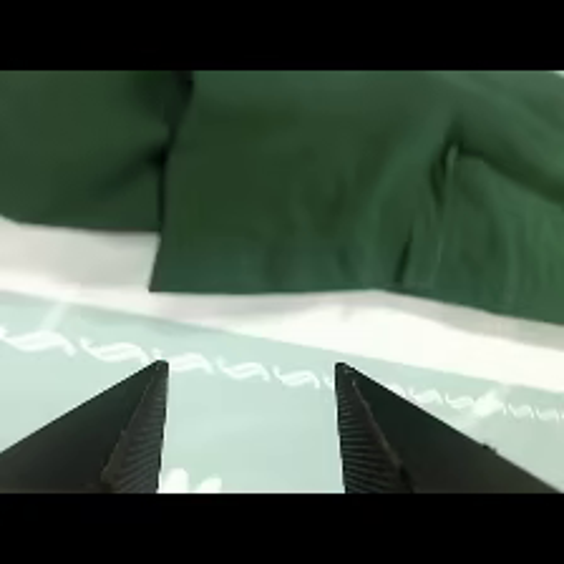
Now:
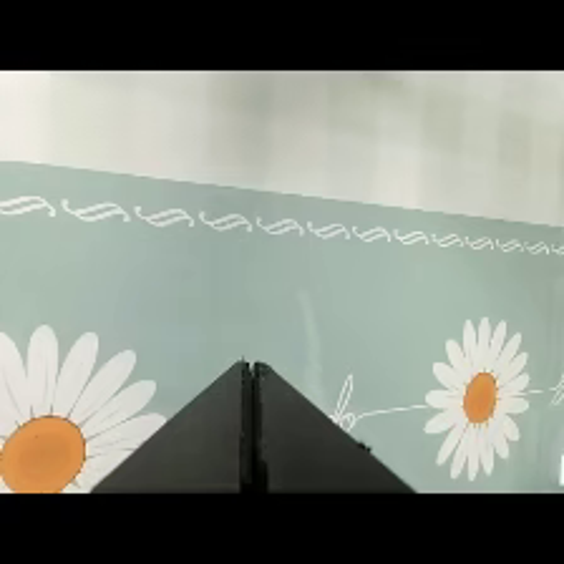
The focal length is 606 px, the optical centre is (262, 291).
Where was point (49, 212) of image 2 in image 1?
[206, 371]
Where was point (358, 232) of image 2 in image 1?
[448, 402]
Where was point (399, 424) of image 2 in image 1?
out of view
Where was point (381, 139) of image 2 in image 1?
[483, 319]
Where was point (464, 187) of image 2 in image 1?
[544, 365]
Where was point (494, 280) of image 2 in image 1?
[554, 452]
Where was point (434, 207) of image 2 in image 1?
[515, 382]
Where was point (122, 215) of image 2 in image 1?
[262, 377]
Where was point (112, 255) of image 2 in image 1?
[247, 411]
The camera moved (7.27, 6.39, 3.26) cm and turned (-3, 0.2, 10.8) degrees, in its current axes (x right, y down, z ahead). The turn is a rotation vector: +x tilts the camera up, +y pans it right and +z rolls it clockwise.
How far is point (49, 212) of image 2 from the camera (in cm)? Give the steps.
Same point in image 1: (206, 371)
Lens distortion: small
Corrected for the turn = (206, 371) rotated by (3, -0.2, -10.8) degrees = (217, 348)
Parallax in x = 217 - 49 = 168 px
Pixels from centre = 217 - 262 = -45 px
Depth = (focal length × move right - pixels from centre × move ahead) / parallax = (606 × 7.27 - (-45) × 3.26) / 168 = (4405.62 - (-146.7)) / 168 = 4552.32 / 168 = 27.1 cm
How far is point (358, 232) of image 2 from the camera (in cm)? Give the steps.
Same point in image 1: (448, 402)
Lens distortion: small
Corrected for the turn = (448, 402) rotated by (3, -0.2, -10.8) degrees = (459, 333)
Parallax in x = 459 - 358 = 101 px
Pixels from centre = 459 - 262 = 197 px
Depth = (focal length × move right - pixels from centre × move ahead) / parallax = (606 × 7.27 - 197 × 3.26) / 101 = (4405.62 - 642.22) / 101 = 3763.4 / 101 = 37.3 cm
